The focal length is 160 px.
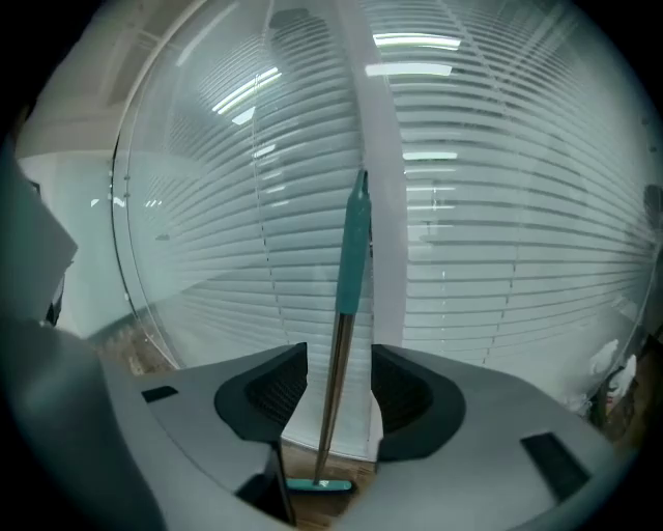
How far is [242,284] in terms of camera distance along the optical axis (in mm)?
242

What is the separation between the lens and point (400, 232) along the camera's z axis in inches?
6.03

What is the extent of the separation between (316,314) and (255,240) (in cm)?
13.9

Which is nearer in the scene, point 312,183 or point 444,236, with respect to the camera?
point 444,236

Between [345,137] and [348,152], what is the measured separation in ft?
0.06

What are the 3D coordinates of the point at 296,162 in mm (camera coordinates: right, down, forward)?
(-43, -122, 161)

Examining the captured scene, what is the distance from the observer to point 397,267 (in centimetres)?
16.4

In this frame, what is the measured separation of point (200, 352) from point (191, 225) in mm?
442

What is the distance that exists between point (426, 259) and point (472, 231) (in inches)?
2.35

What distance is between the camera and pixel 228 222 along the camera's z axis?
0.699 feet

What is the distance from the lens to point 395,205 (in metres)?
0.15

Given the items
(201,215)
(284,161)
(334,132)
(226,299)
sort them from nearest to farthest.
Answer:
(334,132), (284,161), (201,215), (226,299)

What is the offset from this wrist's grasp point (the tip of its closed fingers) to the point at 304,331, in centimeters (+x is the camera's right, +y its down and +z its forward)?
(-4.0, 5.0, 12.8)

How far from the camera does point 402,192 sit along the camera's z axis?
140mm

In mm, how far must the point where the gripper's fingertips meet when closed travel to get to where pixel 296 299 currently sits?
121

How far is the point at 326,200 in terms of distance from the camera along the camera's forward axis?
167mm

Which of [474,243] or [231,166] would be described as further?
[231,166]

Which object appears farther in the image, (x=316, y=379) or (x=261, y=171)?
(x=316, y=379)

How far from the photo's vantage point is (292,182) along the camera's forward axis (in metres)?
0.17

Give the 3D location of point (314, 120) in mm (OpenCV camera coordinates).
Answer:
(-22, -167, 140)

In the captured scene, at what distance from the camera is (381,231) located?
6.24 inches

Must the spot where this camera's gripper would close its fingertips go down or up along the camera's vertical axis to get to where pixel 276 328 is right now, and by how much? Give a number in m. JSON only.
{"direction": "down", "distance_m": 0.053}

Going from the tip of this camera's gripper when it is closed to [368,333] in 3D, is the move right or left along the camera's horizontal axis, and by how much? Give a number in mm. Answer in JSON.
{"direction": "right", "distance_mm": 55}

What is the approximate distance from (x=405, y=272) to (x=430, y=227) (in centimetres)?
5.4

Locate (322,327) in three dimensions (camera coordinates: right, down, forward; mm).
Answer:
(-16, 90, 222)

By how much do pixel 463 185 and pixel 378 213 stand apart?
9.4 cm

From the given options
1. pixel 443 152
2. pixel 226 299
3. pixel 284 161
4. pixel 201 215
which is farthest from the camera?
pixel 226 299
